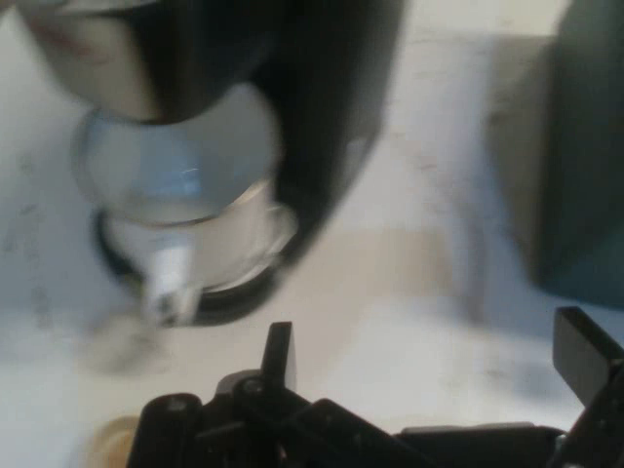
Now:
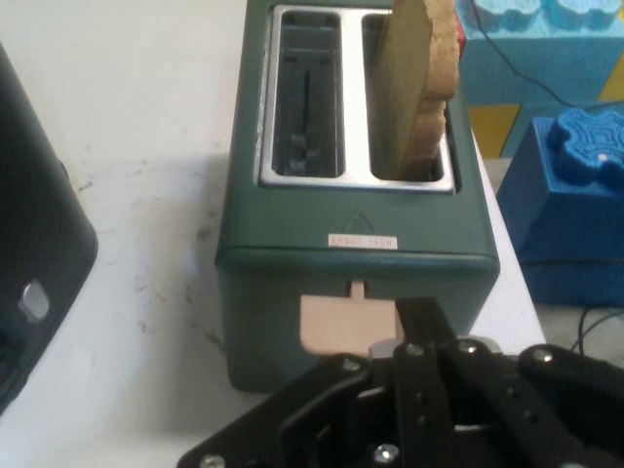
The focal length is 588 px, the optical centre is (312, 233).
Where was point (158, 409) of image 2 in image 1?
[451, 293]
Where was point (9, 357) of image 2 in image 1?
[315, 209]
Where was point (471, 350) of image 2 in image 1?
out of view
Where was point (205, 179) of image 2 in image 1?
[493, 60]
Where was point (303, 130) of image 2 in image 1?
out of view
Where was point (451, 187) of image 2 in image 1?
out of view
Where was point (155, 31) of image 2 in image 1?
out of view
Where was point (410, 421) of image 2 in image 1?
on the gripper
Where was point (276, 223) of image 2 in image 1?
out of view
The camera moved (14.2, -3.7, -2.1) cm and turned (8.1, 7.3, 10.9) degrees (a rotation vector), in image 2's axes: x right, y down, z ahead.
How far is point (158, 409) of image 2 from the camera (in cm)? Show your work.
Same point in image 1: (451, 293)
Lens distortion: small
Without the rotation = (451, 293) rotated by (-8.1, -7.3, -10.9) degrees = (393, 355)
Shift in x = 393 - 158 = 235 px
Pixels from centre = 393 - 312 = 81 px
Depth = (focal length × move right - pixels from centre × move ahead) / shift = (588 × 14.2 - 81 × (-2.1)) / 235 = (8349.6 - (-170.1)) / 235 = 8519.7 / 235 = 36.3 cm
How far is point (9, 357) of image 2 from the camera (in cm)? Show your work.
Same point in image 1: (315, 209)
Lens distortion: small
Without the rotation = (315, 209) rotated by (-8.1, -7.3, -10.9) degrees = (243, 299)
Shift in x = 243 - 9 = 234 px
Pixels from centre = 243 - 312 = -69 px
Depth = (focal length × move right - pixels from centre × move ahead) / shift = (588 × 14.2 - (-69) × (-2.1)) / 234 = (8349.6 - 144.9) / 234 = 8204.7 / 234 = 35.1 cm
